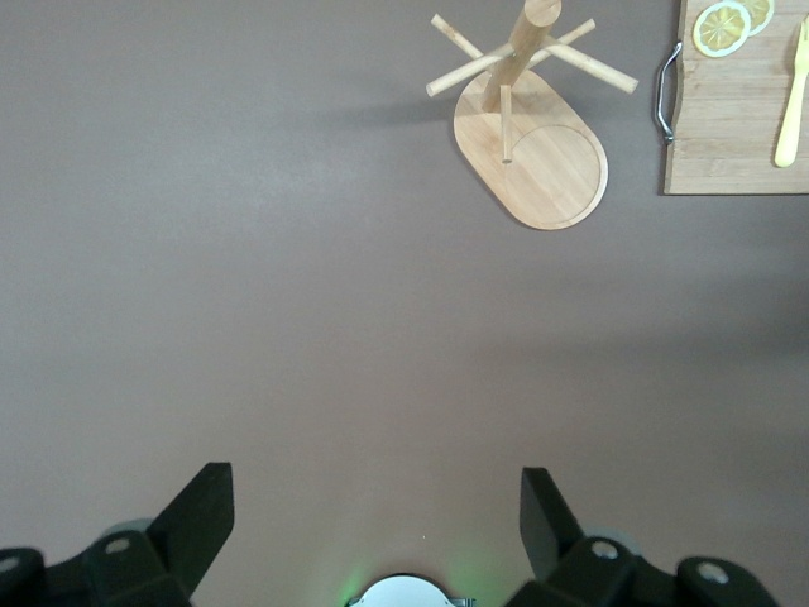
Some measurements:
Which way is the post at (529, 41) from the fingertips, left or right, and how far? Tell me briefly.
97 mm right, more or less.
How far into the scene is the post at (529, 41), counting from the camera? Answer in a sentence.
I'd say 352 mm.
Relative to the claw's center line in the wrist camera, how far up or down is the post at (529, 41)? Answer in a sentence.
Nudge it 238 mm up.
